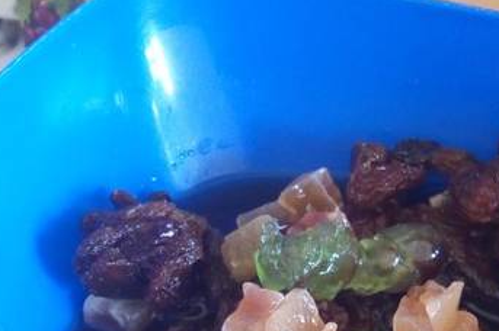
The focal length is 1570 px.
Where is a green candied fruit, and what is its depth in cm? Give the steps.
Pixel: (309, 259)
Opposite edges: (256, 266), (357, 251)
Size in pixels = √((357 - 256)² + (266 - 251)²) = 102 px
Physical size ≈ 1.7 cm
Distance = focal length × physical size / size in pixels = 1570 × 1.7 / 102 = 26.2 cm
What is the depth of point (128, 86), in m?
0.300
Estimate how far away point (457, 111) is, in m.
0.305
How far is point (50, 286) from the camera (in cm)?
28.3
